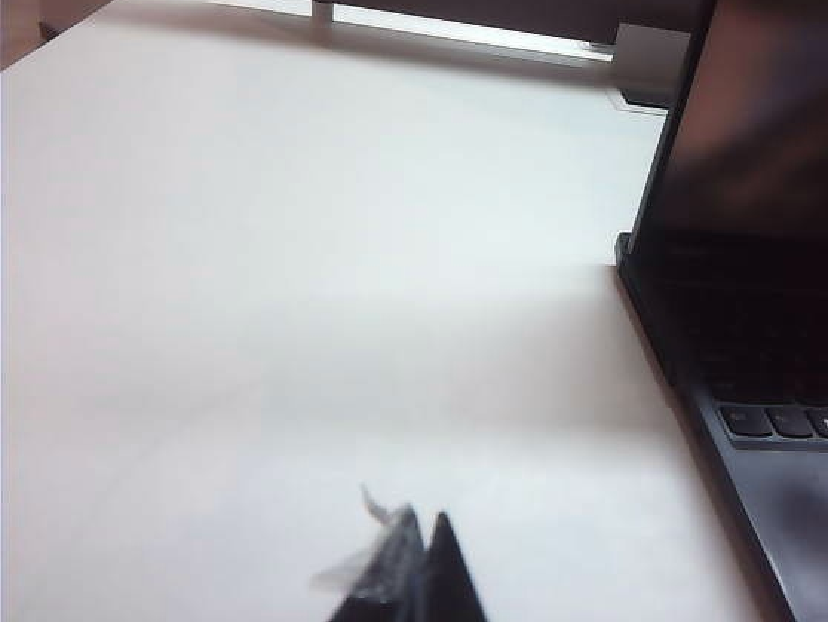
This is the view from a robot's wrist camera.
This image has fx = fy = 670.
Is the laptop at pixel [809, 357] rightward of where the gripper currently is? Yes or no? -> Yes.
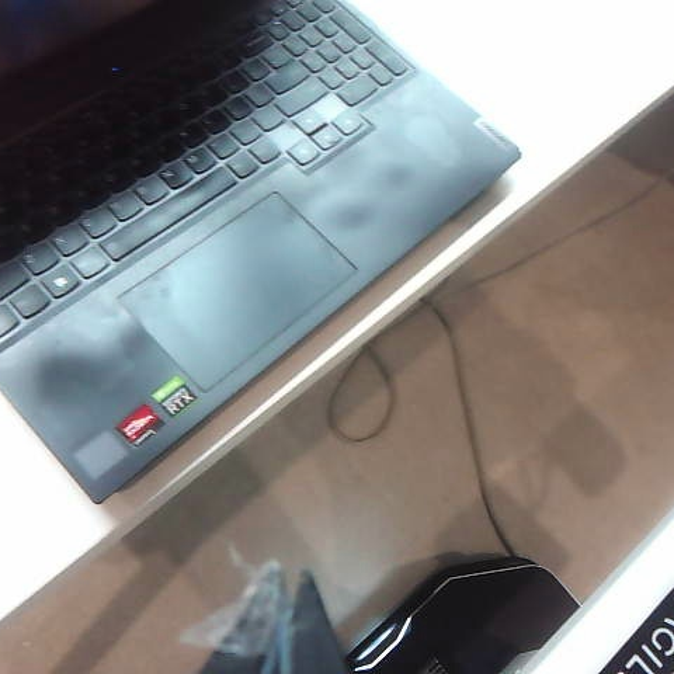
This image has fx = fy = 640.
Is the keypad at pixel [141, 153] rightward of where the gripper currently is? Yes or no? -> No.
